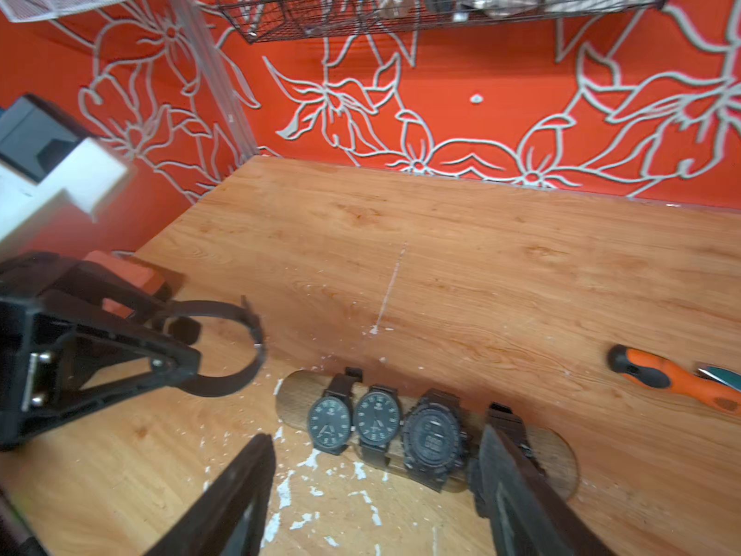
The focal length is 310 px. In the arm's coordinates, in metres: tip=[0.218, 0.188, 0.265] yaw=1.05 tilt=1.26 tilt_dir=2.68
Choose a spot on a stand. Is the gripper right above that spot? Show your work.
Stand: pixel (292, 402)
Where the gripper would land: (427, 551)
Offset right in the image ≈ -0.114 m
Offset up in the image ≈ 0.095 m
Image right, in the arm's axes = (cos(yaw), sin(yaw)) = (cos(1.05), sin(1.05)) = (0.498, 0.867)
Image up, in the arm's axes = (-sin(yaw), cos(yaw)) = (-0.867, 0.498)
Move = offset right · image right + offset up · image up = -0.114 · (0.498, 0.867) + 0.095 · (-0.867, 0.498) = (-0.139, -0.052) m
New position = tip + move = (0.218, 0.188) + (-0.139, -0.052) = (0.079, 0.136) m
Length of the move = √((-0.139)² + (-0.052)²) = 0.148 m
Lined up (within 0.02 m)? 0.148 ≥ 0.02, so no
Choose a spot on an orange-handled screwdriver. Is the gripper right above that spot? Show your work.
Orange-handled screwdriver: pixel (680, 383)
Where the gripper would land: (427, 551)
Offset right in the image ≈ 0.260 m
Offset up in the image ≈ 0.114 m
Image right, in the arm's axes = (cos(yaw), sin(yaw)) = (cos(1.05), sin(1.05)) = (0.498, 0.867)
Image up, in the arm's axes = (-sin(yaw), cos(yaw)) = (-0.867, 0.498)
Move = offset right · image right + offset up · image up = 0.260 · (0.498, 0.867) + 0.114 · (-0.867, 0.498) = (0.031, 0.282) m
New position = tip + move = (0.218, 0.188) + (0.031, 0.282) = (0.249, 0.470) m
Length of the move = √(0.031² + 0.282²) = 0.284 m
Lined up (within 0.02 m)? 0.284 ≥ 0.02, so no
